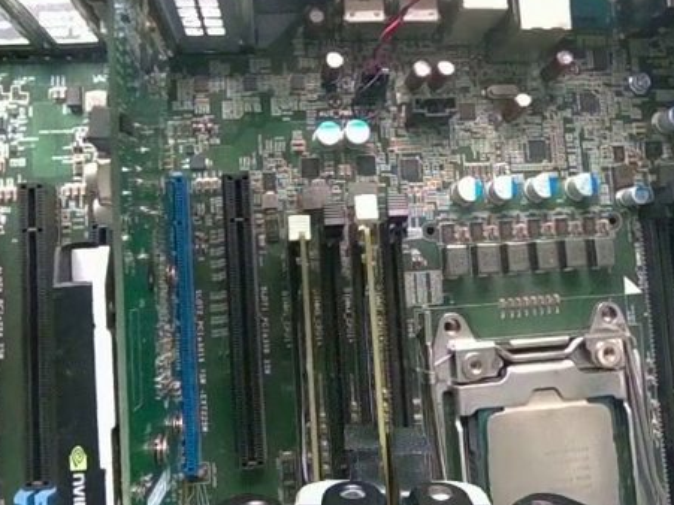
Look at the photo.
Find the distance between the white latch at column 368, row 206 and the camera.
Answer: approx. 0.179 m
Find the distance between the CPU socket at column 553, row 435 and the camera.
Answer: approx. 0.193 m
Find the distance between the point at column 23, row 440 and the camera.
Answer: approx. 0.181 m
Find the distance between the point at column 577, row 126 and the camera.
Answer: approx. 0.207 m
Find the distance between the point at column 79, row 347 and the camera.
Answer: approx. 0.120 m
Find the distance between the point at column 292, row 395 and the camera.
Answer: approx. 0.191 m
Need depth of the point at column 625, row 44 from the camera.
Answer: approx. 0.211 m
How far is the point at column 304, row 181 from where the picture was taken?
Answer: approx. 0.196 m
